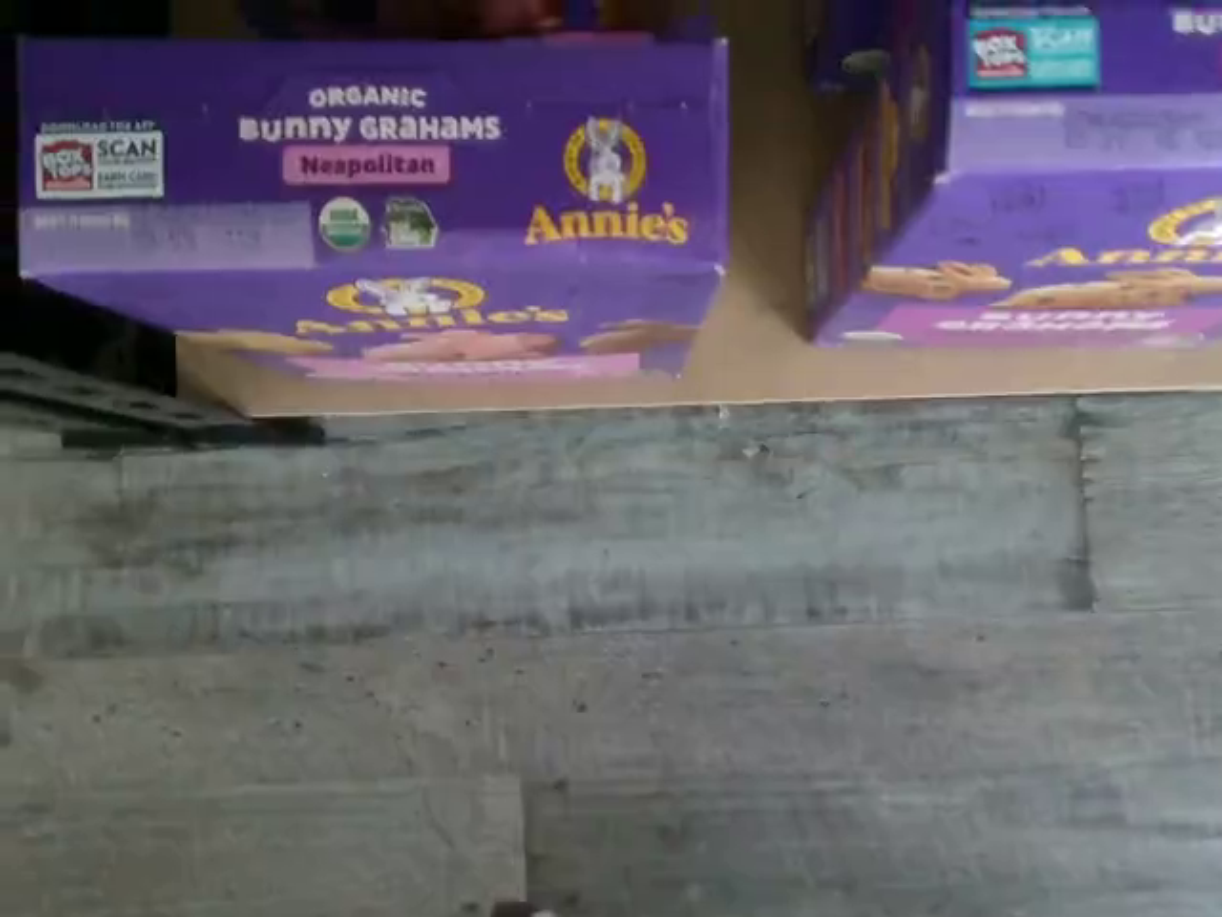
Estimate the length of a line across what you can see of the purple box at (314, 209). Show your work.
Actual size ≈ 13.5 cm
Edges: (21, 209), (726, 209)
Apparent size = 726 − 21 = 705 px
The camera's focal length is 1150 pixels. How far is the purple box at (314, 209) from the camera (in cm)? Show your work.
Depth = focal length × actual size ÷ apparent size = 1150 × 13.5 ÷ 705 = 22.0 cm
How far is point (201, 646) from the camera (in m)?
0.492
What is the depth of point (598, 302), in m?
0.261
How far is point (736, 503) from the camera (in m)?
0.489
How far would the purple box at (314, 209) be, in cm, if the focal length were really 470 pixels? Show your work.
Depth = focal length × actual size ÷ apparent size = 470 × 13.5 ÷ 705 = 9.0 cm
